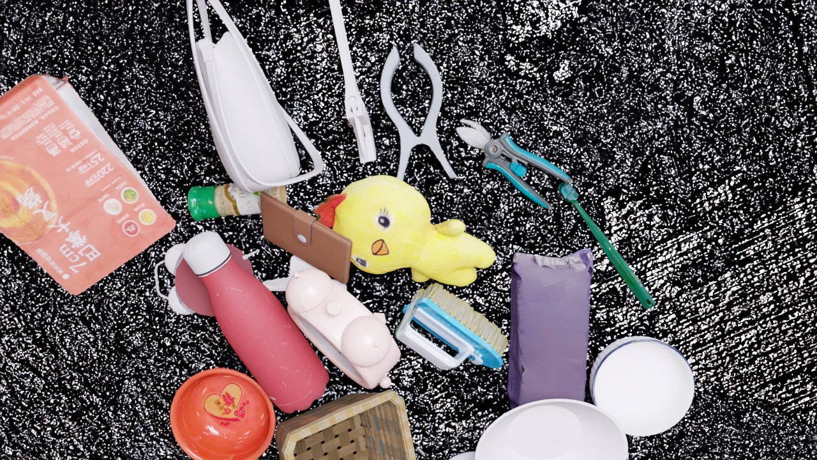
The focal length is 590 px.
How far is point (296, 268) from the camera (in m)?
0.689
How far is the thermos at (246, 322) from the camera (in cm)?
67.1
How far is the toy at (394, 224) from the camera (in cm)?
67.4
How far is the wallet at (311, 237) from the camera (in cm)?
67.6
